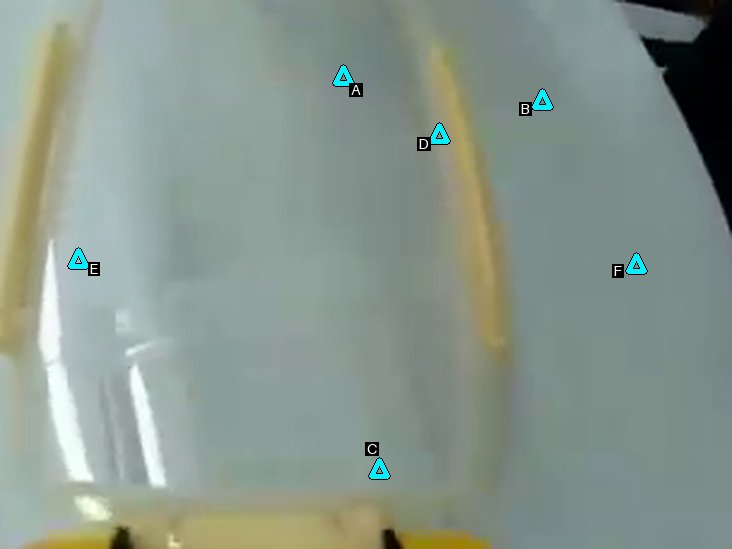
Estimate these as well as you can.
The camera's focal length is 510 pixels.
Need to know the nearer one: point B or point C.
Point C
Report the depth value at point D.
Approx. 27.9 cm
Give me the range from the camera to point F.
Approx. 28.4 cm
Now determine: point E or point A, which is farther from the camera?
Point A
